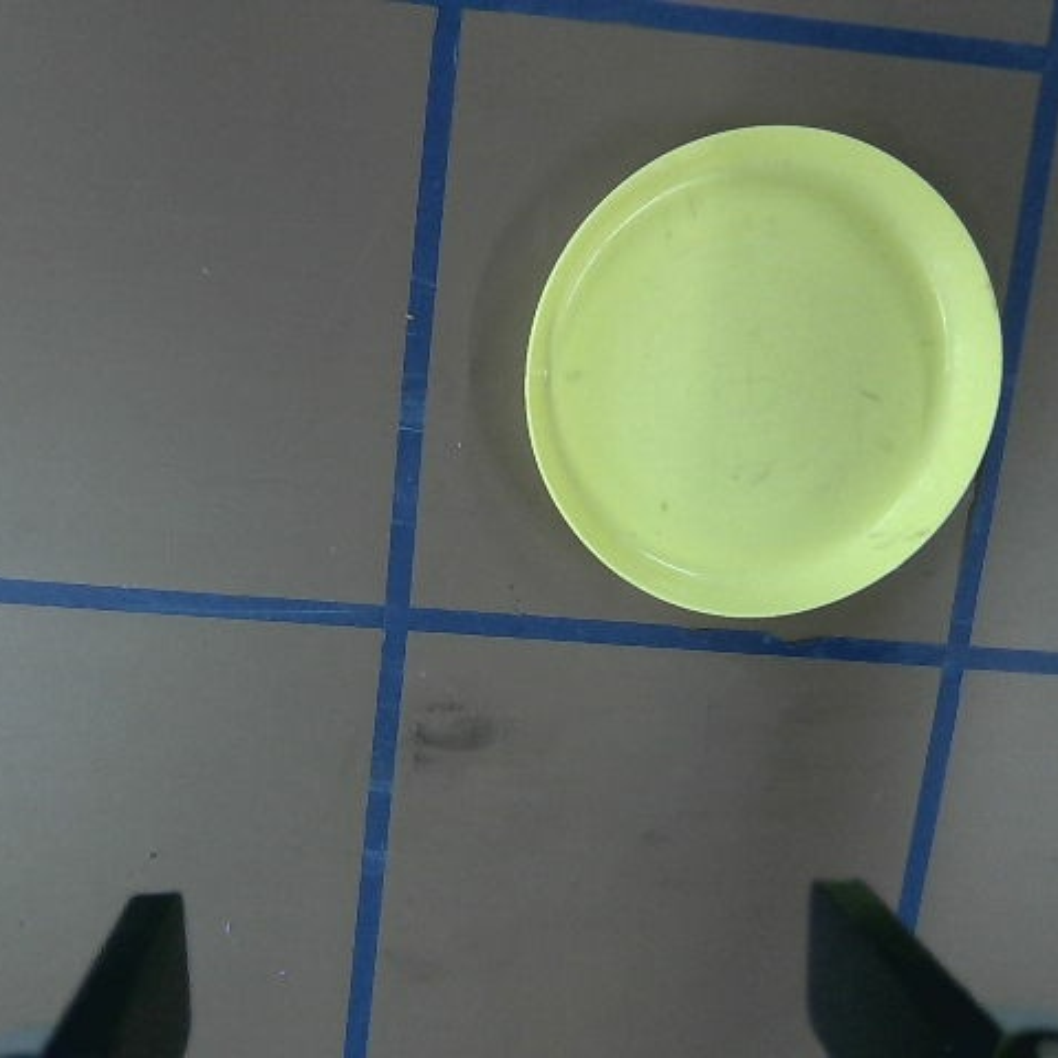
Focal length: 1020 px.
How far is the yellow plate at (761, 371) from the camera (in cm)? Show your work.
Physical size: about 18.6 cm
Edge pixels: (763, 126), (763, 618)
Size in pixels = 618 - 126 = 492 px
Distance from the camera = focal length * physical size / size in pixels = 1020 * 18.6 / 492 = 38.6 cm
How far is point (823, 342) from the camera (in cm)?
39.7
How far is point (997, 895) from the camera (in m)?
0.45
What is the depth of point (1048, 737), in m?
0.44
